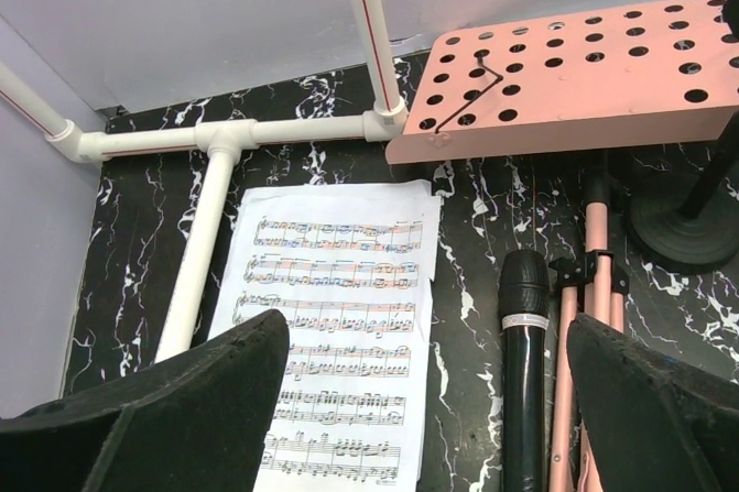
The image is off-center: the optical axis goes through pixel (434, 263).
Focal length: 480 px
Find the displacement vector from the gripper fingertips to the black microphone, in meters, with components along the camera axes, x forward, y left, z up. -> (0.256, -0.080, 0.005)
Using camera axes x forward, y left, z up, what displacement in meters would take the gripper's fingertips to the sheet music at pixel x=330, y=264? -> (0.323, 0.100, 0.016)
